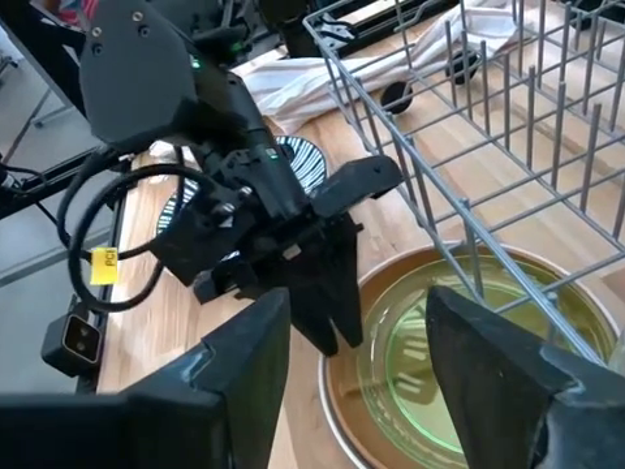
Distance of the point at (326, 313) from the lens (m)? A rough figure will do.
Around 0.28 meters.

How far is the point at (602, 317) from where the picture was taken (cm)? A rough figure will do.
26 centimeters or so.

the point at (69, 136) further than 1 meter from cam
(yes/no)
yes

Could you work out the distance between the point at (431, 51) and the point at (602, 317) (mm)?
Looks like 470 millimeters.

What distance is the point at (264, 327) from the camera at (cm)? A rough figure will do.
Roughly 8 centimeters.

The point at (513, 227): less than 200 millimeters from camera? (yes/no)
no

